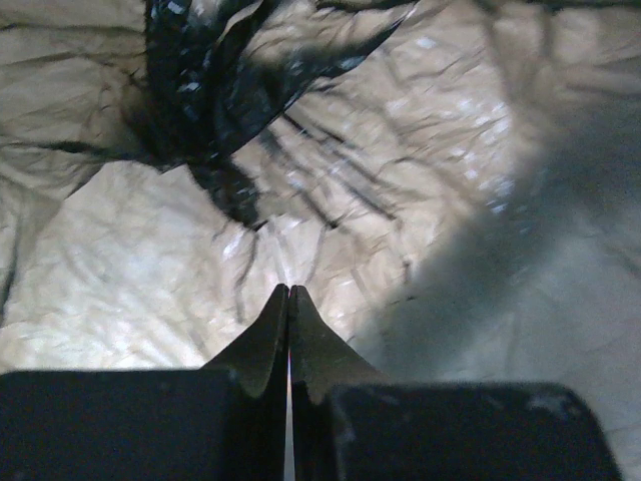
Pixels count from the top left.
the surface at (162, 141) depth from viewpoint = 301 millimeters
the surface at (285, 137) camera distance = 336 millimeters
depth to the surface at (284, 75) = 322 millimeters
